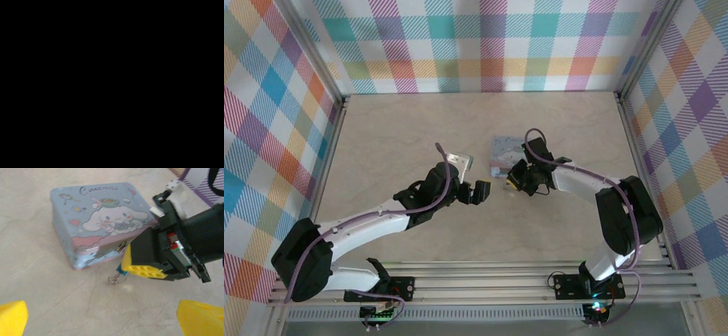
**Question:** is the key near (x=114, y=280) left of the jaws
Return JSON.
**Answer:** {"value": false}

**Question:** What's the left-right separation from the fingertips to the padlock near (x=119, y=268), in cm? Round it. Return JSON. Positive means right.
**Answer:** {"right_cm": 3}

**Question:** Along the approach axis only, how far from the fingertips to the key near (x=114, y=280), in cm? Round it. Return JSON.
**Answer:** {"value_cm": 15}

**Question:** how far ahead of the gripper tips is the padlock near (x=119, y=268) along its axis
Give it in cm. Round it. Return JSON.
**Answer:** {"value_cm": 13}

